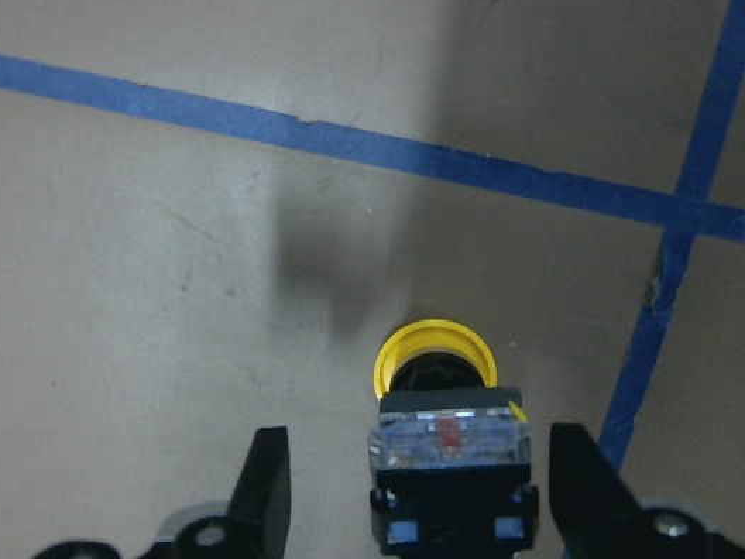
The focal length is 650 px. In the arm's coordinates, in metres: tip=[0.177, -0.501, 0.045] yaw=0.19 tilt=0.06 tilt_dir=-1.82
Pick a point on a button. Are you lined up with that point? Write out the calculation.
Button: pixel (436, 362)
Spot straight below the gripper: (417, 457)
Offset right in the picture ≈ 0.008 m
Offset up in the picture ≈ 0.013 m
Picture right, in the arm's axes = (cos(yaw), sin(yaw)) = (cos(0.19), sin(0.19)) = (0.982, 0.189)
Picture up, in the arm's axes = (-sin(yaw), cos(yaw)) = (-0.189, 0.982)
Move = offset right * picture right + offset up * picture up = 0.008 * (0.982, 0.189) + 0.013 * (-0.189, 0.982) = (0.005, 0.014) m
New position = tip + move = (0.177, -0.501) + (0.005, 0.014) = (0.182, -0.487) m
Distance to move = sqrt(0.005^2 + 0.014^2) = 0.015 m
Lined up (within 0.02 m)? 0.015 < 0.02, so yes
